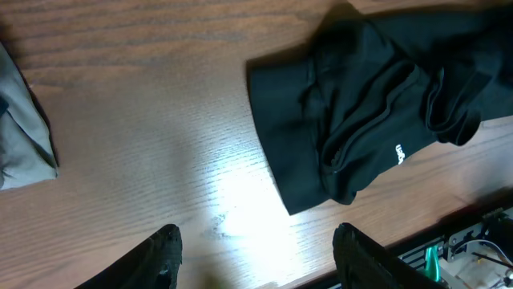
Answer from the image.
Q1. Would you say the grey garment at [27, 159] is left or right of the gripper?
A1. Left.

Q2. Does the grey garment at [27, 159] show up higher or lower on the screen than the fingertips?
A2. Higher.

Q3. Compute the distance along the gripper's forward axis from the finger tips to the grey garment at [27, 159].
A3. 13.0 cm.

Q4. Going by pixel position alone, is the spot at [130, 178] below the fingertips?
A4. No.

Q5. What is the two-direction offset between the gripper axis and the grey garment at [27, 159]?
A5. 20.6 cm left and 4.1 cm down.

